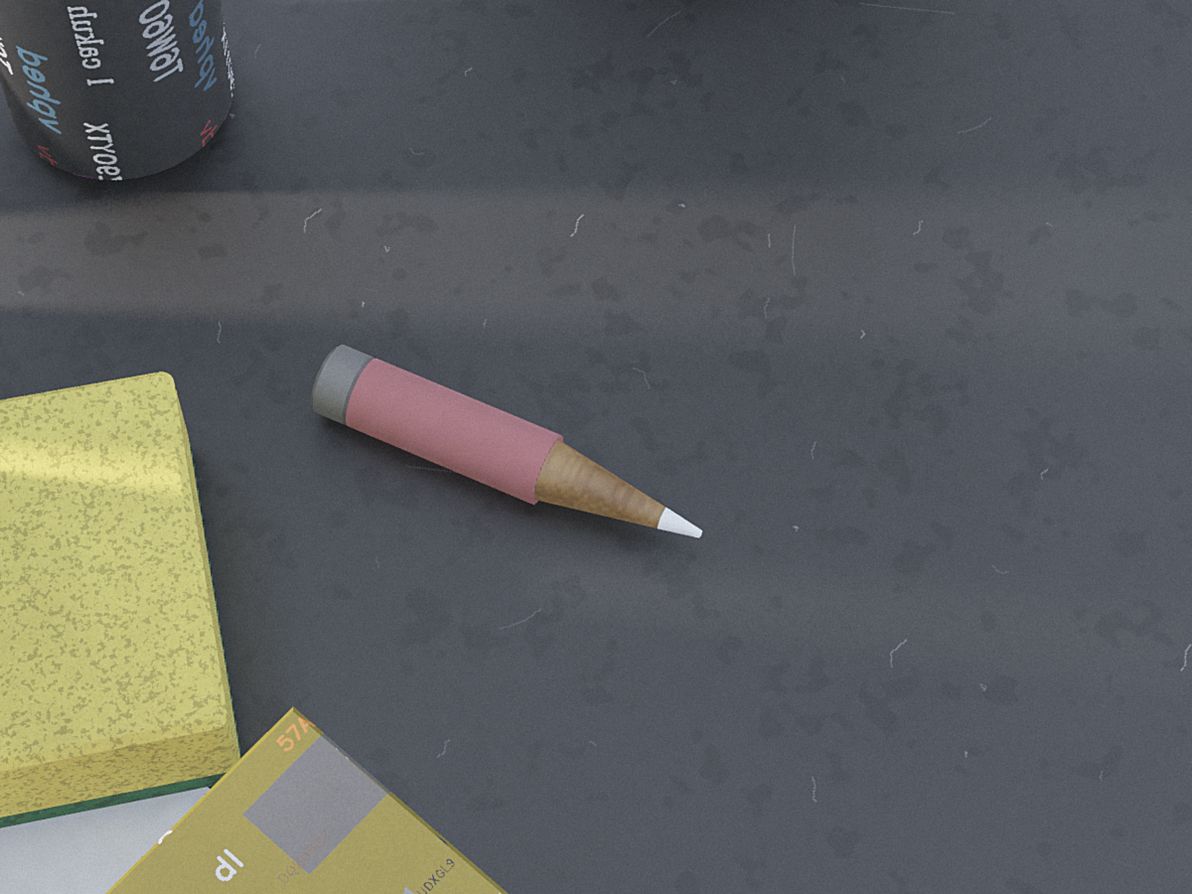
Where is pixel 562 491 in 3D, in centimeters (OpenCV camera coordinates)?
(-0.8, 1.1, 57.4)

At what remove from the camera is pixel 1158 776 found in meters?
0.56

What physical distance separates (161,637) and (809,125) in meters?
0.23

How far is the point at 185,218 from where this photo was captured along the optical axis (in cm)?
62.4

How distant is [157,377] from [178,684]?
79mm

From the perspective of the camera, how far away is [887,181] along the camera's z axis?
25.04 inches

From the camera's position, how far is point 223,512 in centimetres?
58.4

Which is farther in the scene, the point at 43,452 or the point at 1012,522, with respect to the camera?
the point at 1012,522

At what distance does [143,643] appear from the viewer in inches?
20.71

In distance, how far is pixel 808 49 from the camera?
65.6 cm

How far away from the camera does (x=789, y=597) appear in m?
0.58

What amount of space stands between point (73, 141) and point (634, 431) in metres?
0.16

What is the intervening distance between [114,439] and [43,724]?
2.82 inches

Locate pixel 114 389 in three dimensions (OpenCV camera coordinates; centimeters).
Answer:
(-11.4, -1.4, 55.6)

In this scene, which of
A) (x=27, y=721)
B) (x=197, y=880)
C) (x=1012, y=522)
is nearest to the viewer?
(x=197, y=880)

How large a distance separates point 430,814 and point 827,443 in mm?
140

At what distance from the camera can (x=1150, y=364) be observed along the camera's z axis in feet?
2.01

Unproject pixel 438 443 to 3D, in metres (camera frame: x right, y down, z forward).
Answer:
(-0.039, -0.001, 0.578)

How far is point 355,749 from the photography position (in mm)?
556

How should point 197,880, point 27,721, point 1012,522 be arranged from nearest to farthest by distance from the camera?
point 197,880 < point 27,721 < point 1012,522

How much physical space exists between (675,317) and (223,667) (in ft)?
0.51

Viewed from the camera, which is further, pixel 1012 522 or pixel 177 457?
pixel 1012 522
